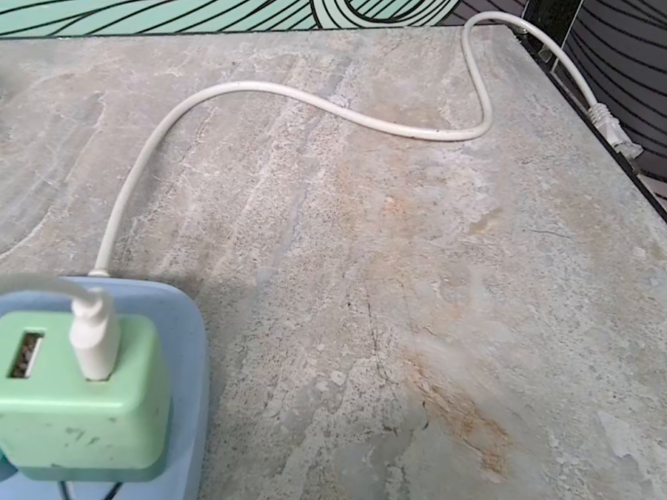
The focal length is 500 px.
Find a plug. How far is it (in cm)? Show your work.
Position in the image: (74, 427)
Endpoints: (68, 313), (68, 479)
Size in pixels = 479 − 313 = 166 px
True size ≈ 4.7 cm
Distance from the camera = focal length × true size / size in pixels = 500 × 4.7 / 166 = 14.2 cm
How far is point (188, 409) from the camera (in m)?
0.168
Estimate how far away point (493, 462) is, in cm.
19.0
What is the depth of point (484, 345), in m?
0.223
